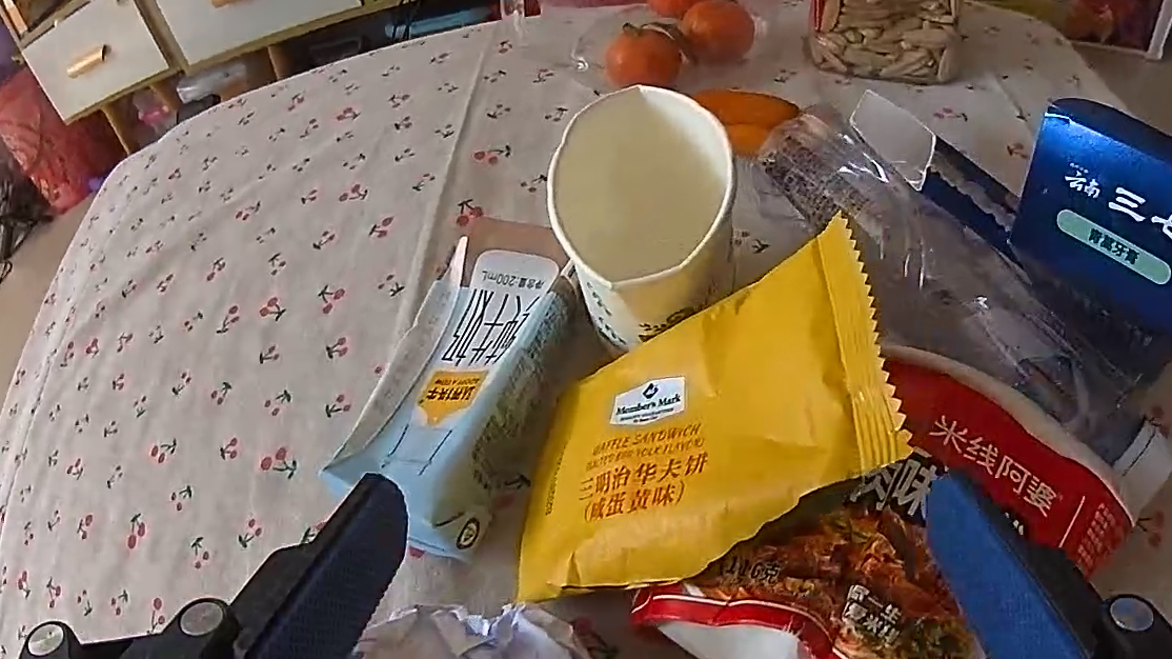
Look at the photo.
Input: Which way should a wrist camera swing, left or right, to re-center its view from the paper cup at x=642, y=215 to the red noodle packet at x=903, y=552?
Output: right
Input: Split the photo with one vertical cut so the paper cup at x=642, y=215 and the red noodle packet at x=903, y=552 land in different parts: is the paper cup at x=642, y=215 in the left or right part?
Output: left
